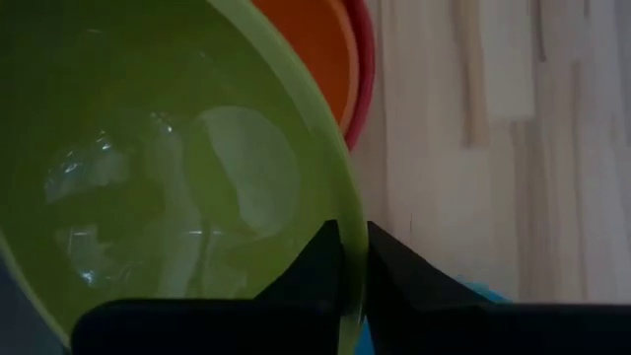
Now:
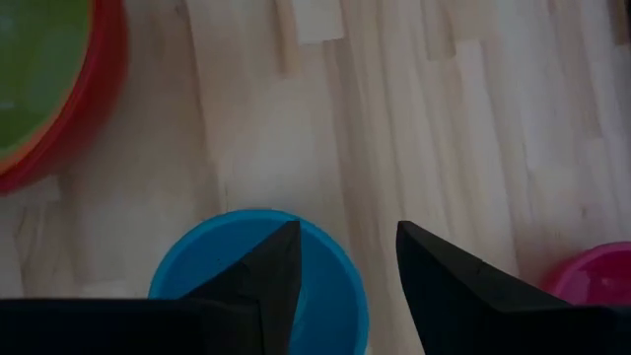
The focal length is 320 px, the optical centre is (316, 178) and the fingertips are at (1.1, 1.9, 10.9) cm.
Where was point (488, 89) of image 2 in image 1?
out of view
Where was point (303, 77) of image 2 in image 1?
[488, 152]
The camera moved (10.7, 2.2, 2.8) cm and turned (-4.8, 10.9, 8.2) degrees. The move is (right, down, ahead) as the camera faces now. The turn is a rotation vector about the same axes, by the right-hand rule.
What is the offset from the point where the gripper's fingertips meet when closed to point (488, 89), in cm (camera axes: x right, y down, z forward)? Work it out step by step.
Same point in image 1: out of view, so can't triangulate
Depth by eye ≈ 28.6 cm
Right of the camera ≈ 15.5 cm
Down from the camera ≈ -8.1 cm
From the fingertips = (right, down, depth) - fingertips = (15.5, -8.1, 28.6) - (1.1, 1.9, 10.9) = (14.4, -10.0, 17.7) cm
Between the fingers? no
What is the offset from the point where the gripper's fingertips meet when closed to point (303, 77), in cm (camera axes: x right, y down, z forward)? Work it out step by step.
Same point in image 1: (488, 152)
Lens distortion: small
With the camera's turn undone = (488, 152) rotated by (4.8, -10.9, -8.2) degrees = (411, 109)
Shift in x = 411 - 303 = 108 px
Pixels from centre = 411 - 316 = 95 px
Depth = (focal length * move right - pixels from centre * move ahead) / shift = (320 * 10.7 - 95 * 2.8) / 108 = (3424 - 266) / 108 = 3158 / 108 = 29.2 cm
Right of the camera = (x - centre x) * depth / focal length = (303 - 316) * 29.2 / 320 = -1.2 cm
Down from the camera = (y - centre y) * depth / focal length = (77 - 178) * 29.2 / 320 = -9.2 cm
From the fingertips = (right, down, depth) - fingertips = (-1.2, -9.2, 29.2) - (1.1, 1.9, 10.9) = (-2.3, -11.1, 18.3) cm
Between the fingers? no
